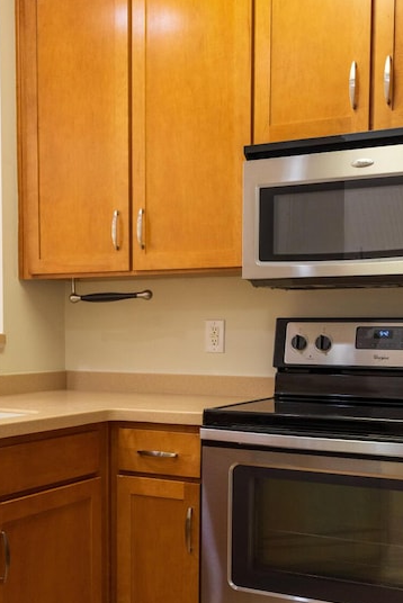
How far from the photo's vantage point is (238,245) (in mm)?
2510

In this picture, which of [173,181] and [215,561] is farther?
[173,181]

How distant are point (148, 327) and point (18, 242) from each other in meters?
0.56

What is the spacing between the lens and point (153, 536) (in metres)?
2.32

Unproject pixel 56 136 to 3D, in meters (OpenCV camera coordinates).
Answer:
(-0.50, -0.56, 2.85)

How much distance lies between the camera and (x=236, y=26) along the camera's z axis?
2.53 meters

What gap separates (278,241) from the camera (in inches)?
93.9

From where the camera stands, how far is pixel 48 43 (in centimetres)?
287

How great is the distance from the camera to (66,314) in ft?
10.4

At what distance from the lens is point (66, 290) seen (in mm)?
3169

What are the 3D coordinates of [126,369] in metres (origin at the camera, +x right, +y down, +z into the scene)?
(-0.28, 0.26, 3.02)

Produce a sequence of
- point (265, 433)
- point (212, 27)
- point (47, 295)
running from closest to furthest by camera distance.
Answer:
point (265, 433) < point (212, 27) < point (47, 295)

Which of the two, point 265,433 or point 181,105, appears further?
point 181,105

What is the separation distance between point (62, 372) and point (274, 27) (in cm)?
146

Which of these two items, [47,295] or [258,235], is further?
[47,295]

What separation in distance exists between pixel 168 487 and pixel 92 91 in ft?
4.45

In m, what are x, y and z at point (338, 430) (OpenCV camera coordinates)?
(0.35, 0.33, 2.05)

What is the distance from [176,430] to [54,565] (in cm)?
51

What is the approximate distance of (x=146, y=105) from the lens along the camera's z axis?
8.80 feet

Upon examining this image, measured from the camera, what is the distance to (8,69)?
290cm

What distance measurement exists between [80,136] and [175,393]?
0.94 meters

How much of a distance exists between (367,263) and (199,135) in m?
0.70

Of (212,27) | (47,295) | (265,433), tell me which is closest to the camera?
(265,433)
